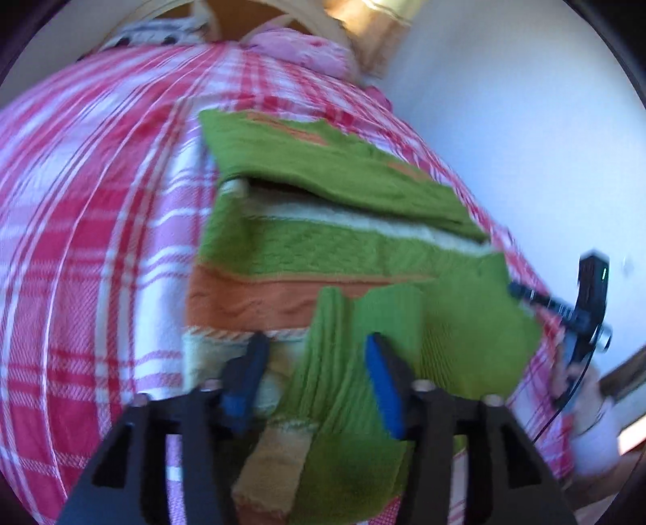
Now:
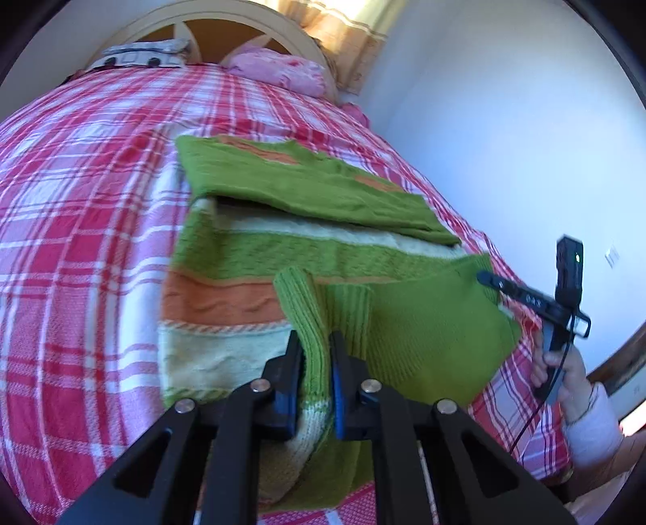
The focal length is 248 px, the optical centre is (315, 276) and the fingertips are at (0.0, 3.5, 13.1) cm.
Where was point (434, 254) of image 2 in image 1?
[466, 250]
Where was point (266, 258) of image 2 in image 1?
[304, 251]
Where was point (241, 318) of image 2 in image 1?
[277, 321]
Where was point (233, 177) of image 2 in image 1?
[267, 157]
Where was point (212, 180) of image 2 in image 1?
[246, 159]
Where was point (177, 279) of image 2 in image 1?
[204, 276]
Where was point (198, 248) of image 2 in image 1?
[229, 238]
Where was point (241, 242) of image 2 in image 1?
[276, 231]
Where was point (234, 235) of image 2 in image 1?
[268, 222]
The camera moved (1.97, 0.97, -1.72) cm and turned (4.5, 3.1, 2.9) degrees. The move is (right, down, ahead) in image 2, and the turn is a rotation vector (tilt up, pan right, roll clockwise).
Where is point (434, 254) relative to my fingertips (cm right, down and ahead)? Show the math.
Same point in image 1: (466, 250)
Lens distortion: too large to triangulate
Estimated depth ≈ 31.7 cm
Right of the camera ≈ 16.5 cm
Down from the camera ≈ -3.1 cm
Offset = (right, down, depth) - fingertips = (16.5, -3.1, 31.7) - (0.0, 3.5, 13.1) = (16.5, -6.6, 18.6) cm
Between the fingers? no
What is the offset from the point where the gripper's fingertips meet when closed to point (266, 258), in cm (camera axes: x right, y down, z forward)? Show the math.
Same point in image 1: (304, 251)
Lens distortion: small
Without the rotation = (304, 251) rotated by (-4.5, -3.1, -2.9) degrees = (290, 271)
Parallax in x = 290 - 266 = 24 px
Pixels from centre = 290 - 315 = -25 px
Depth = (focal length × move right - pixels from centre × move ahead) / parallax = (248 × 1.97 - (-25) × (-1.72)) / 24 = (488.56 - 43) / 24 = 445.56 / 24 = 18.6 cm
Right of the camera = (x - centre x) × depth / focal length = (266 - 315) × 18.6 / 248 = -3.7 cm
Down from the camera = (y - centre y) × depth / focal length = (258 - 276) × 18.6 / 248 = -1.4 cm
Offset = (right, down, depth) - fingertips = (-3.7, -1.4, 18.6) - (0.0, 3.5, 13.1) = (-3.7, -4.9, 5.5) cm
Between the fingers? no
